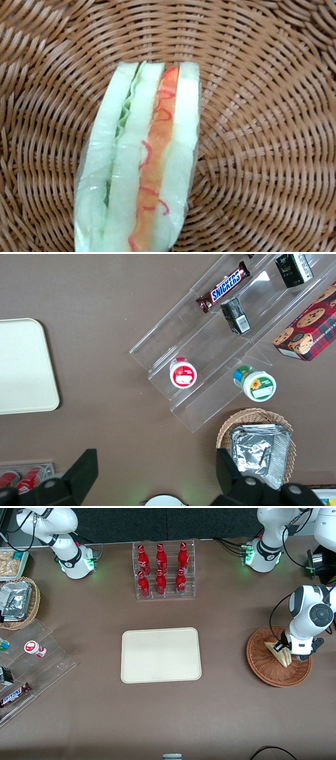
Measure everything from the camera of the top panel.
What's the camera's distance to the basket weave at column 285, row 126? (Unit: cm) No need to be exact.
20 cm

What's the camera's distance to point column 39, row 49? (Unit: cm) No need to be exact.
20 cm

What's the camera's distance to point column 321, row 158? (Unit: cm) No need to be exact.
21 cm

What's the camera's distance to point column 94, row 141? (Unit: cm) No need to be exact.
15 cm

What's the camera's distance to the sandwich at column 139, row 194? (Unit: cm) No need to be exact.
14 cm

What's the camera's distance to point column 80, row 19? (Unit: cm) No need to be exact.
20 cm

